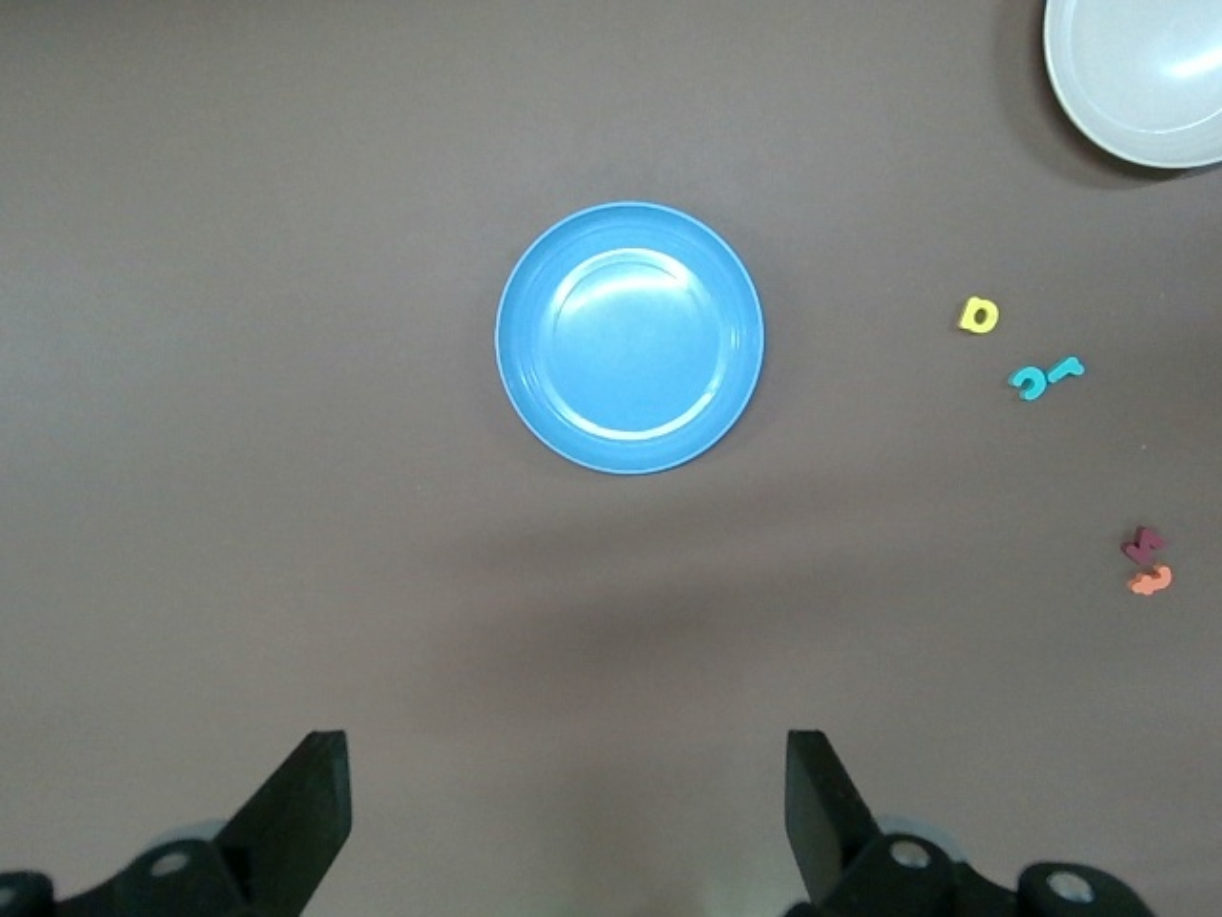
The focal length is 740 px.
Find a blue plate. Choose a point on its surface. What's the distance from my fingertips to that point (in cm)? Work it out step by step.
Where the fingertips would meet: pixel (570, 746), depth: about 16.4 cm
Blue plate: pixel (631, 323), depth: about 56.1 cm
Ahead = object depth - fingertip depth = 56.1 - 16.4 = 39.7 cm
Right of the fingertips: about 2.1 cm
Down from the fingertips: about -17.0 cm
Straight-line distance = sqrt(ahead^2 + right^2 + down^2) = sqrt(39.7^2 + 2.1^2 + (-17.0)^2) = 43.2 cm
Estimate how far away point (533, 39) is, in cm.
53.3
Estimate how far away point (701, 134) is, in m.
0.540
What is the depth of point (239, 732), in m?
0.642
